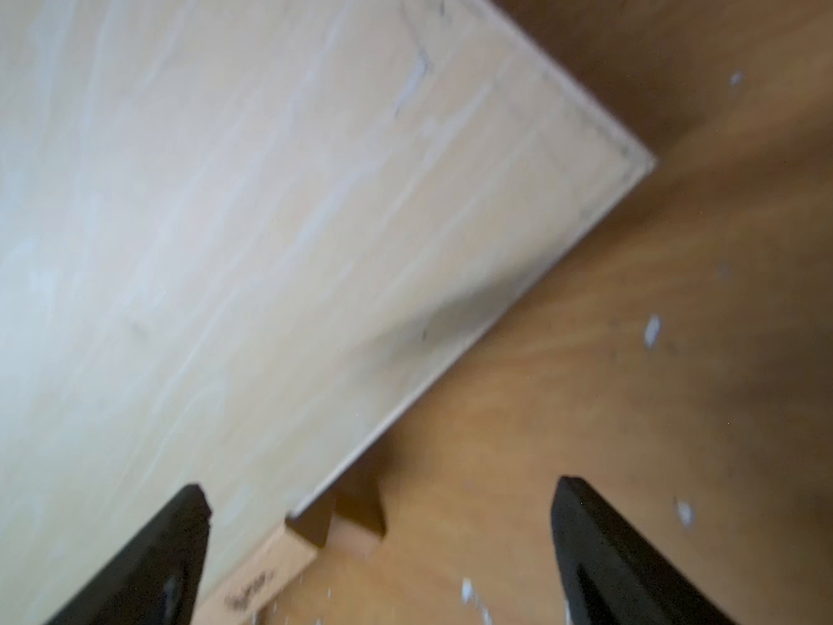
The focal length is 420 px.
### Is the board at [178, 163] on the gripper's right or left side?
Left.

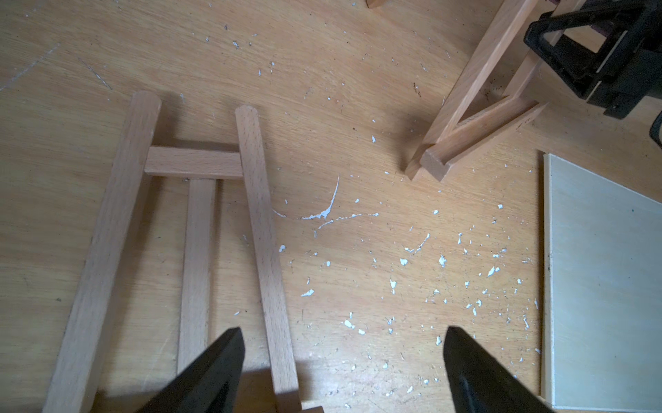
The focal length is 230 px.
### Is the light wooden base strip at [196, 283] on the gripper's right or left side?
Left.

